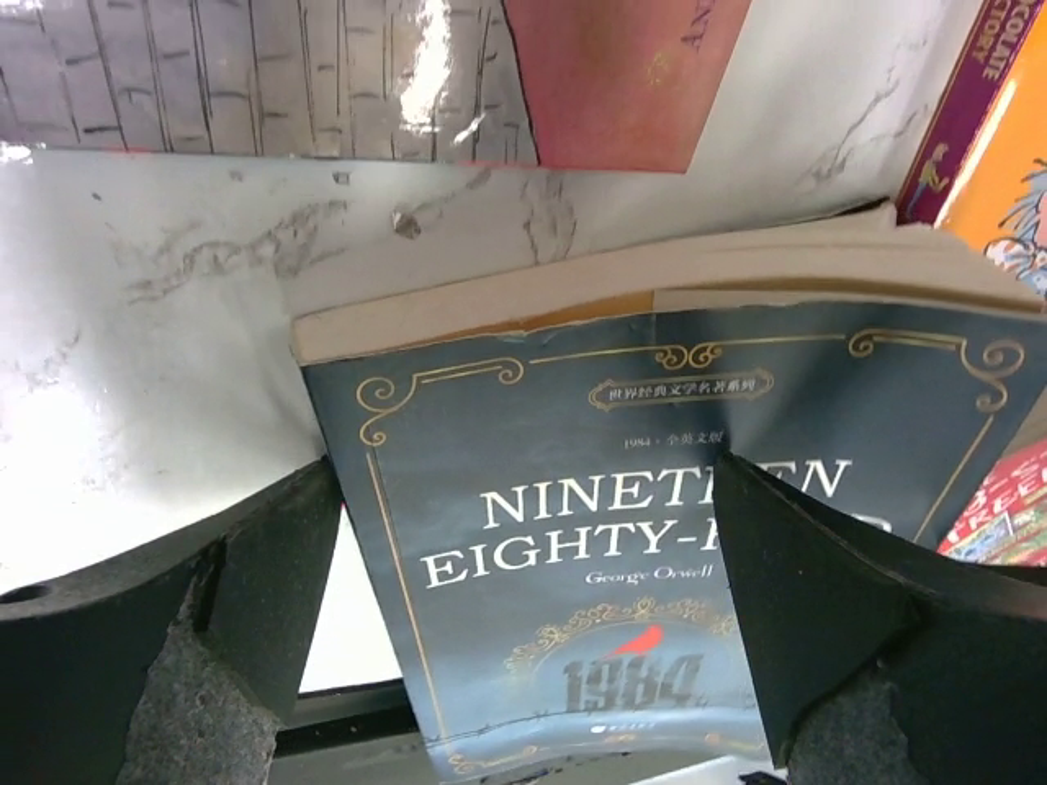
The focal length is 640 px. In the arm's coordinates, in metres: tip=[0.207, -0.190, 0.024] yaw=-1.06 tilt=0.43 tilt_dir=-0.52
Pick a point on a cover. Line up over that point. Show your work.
Cover: pixel (525, 475)
Spot straight below the gripper: (525, 474)
Gap right in the picture ≈ -0.001 m
Gap up in the picture ≈ 0.004 m
Picture right, in the arm's axes = (cos(yaw), sin(yaw)) = (cos(-1.06), sin(-1.06)) = (0.489, -0.872)
Picture up, in the arm's axes = (-sin(yaw), cos(yaw)) = (0.872, 0.489)
Move = gap right · picture right + gap up · picture up = -0.001 · (0.489, -0.872) + 0.004 · (0.872, 0.489) = (0.003, 0.003) m
Goal = tip + move = (0.207, -0.190) + (0.003, 0.003) = (0.210, -0.187) m
Length of the move = √(0.003² + 0.003²) = 0.004 m
Lined up already (within 0.02 m)? 0.004 < 0.02, so yes
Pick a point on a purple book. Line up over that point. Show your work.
Purple book: pixel (993, 41)
Spot straight below the gripper: (525, 474)
Gap right in the picture ≈ 0.110 m
Gap up in the picture ≈ 0.083 m
Picture right, in the arm's axes = (cos(yaw), sin(yaw)) = (cos(-1.06), sin(-1.06)) = (0.489, -0.872)
Picture up, in the arm's axes = (-sin(yaw), cos(yaw)) = (0.872, 0.489)
Move = gap right · picture right + gap up · picture up = 0.110 · (0.489, -0.872) + 0.083 · (0.872, 0.489) = (0.126, -0.055) m
Goal = tip + move = (0.207, -0.190) + (0.126, -0.055) = (0.333, -0.245) m
Length of the move = √(0.126² + (-0.055)²) = 0.137 m
Lined up already (within 0.02 m)? 0.137 ≥ 0.02, so no
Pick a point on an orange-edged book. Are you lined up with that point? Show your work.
Orange-edged book: pixel (993, 208)
Spot straight below the gripper: (525, 474)
Gap right in the picture ≈ 0.124 m
Gap up in the picture ≈ 0.046 m
Picture right, in the arm's axes = (cos(yaw), sin(yaw)) = (cos(-1.06), sin(-1.06)) = (0.489, -0.872)
Picture up, in the arm's axes = (-sin(yaw), cos(yaw)) = (0.872, 0.489)
Move = gap right · picture right + gap up · picture up = 0.124 · (0.489, -0.872) + 0.046 · (0.872, 0.489) = (0.101, -0.086) m
Goal = tip + move = (0.207, -0.190) + (0.101, -0.086) = (0.308, -0.276) m
Length of the move = √(0.101² + (-0.086)²) = 0.133 m
Lined up (within 0.02 m)? 0.133 ≥ 0.02, so no
